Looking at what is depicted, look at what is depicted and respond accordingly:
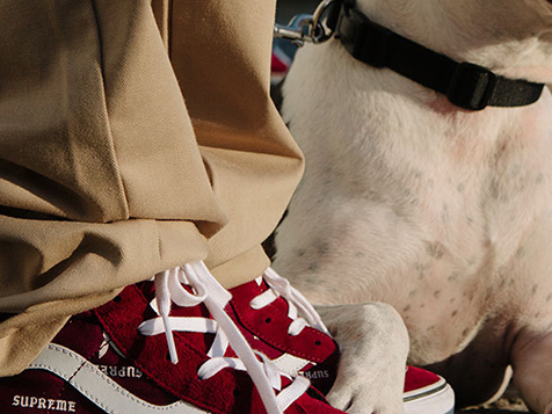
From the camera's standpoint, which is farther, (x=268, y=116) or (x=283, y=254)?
(x=283, y=254)

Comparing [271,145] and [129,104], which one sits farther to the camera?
[271,145]

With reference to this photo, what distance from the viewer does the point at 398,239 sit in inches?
83.9

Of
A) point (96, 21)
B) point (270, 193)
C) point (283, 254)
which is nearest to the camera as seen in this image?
point (96, 21)

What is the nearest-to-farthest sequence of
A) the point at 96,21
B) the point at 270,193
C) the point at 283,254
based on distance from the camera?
the point at 96,21 → the point at 270,193 → the point at 283,254

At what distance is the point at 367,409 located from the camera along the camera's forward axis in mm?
1575

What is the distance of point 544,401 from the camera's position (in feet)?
6.75

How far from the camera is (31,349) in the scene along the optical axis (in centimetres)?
135

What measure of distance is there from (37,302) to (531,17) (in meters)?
1.38

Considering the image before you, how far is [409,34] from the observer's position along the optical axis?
7.55ft

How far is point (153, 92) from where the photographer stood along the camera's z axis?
4.25 ft

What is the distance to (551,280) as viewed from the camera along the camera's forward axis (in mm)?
2224

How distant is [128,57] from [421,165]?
1.00 metres

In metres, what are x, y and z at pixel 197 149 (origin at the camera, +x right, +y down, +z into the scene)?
(-0.09, -0.07, 1.37)

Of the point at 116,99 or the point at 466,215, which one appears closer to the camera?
the point at 116,99

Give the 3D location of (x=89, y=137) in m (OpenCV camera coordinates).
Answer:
(-0.20, -0.07, 1.27)

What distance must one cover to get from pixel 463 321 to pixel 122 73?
1136 millimetres

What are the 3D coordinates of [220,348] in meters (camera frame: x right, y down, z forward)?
(-0.06, 0.16, 1.38)

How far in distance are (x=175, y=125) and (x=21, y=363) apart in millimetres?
317

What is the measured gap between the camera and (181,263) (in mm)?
1338

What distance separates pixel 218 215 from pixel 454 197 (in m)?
0.89

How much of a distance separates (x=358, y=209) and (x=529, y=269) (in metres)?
0.35

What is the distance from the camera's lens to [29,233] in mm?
1270
